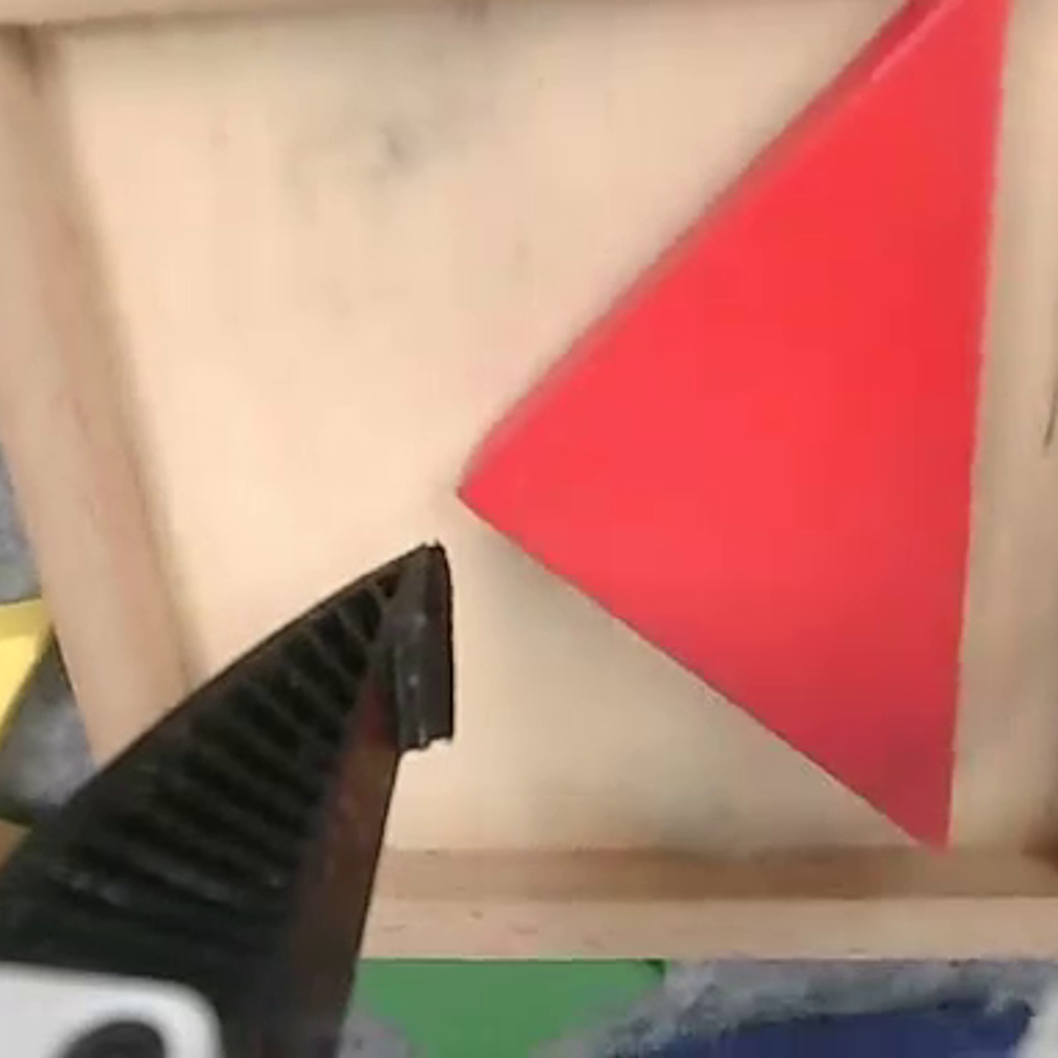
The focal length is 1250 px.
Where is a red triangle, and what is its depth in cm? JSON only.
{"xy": [802, 401], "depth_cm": 13.1}
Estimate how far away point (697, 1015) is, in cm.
18.3
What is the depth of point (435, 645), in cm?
11.5
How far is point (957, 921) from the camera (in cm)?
17.0
